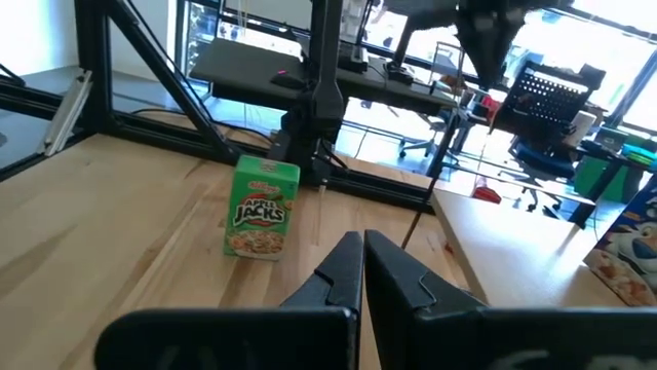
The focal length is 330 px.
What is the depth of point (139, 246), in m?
0.393
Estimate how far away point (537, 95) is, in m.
2.076
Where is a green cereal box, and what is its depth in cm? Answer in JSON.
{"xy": [265, 181], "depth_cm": 37.7}
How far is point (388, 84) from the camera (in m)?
1.014
